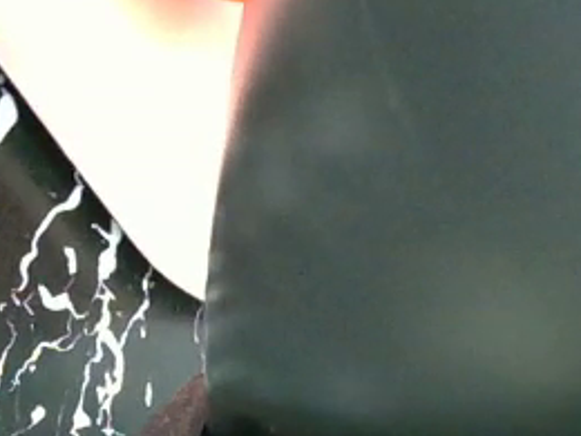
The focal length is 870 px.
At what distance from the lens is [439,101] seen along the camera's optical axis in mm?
63

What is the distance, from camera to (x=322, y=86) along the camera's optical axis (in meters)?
0.074

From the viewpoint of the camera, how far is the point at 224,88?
43.7 centimetres

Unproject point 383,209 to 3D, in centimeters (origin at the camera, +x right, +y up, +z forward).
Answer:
(0.7, 0.1, 6.7)

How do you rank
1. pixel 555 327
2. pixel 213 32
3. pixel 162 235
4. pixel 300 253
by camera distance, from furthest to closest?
1. pixel 213 32
2. pixel 162 235
3. pixel 300 253
4. pixel 555 327

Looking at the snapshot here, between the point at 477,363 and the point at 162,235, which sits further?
the point at 162,235

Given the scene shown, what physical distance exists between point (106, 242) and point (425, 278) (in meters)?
0.339

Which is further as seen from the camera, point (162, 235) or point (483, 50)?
point (162, 235)

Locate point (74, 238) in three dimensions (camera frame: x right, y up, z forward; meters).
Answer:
(-0.092, -0.009, 0.375)

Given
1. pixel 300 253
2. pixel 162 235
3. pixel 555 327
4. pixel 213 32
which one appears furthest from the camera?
pixel 213 32

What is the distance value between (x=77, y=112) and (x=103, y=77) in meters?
0.025

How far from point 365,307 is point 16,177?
0.315 meters

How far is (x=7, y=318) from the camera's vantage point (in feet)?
1.110

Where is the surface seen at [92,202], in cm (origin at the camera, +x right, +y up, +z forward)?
(-8.7, 0.7, 38.9)

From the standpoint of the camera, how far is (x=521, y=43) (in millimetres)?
57

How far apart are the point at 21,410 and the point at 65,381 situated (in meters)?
0.025

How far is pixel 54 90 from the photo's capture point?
35.4 cm

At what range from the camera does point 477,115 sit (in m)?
0.060

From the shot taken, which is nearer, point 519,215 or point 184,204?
point 519,215

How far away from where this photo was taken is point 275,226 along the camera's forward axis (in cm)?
8.0

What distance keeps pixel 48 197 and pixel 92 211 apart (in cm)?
2.3

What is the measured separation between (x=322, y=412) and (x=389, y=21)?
0.107 feet

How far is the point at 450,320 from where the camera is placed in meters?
0.061
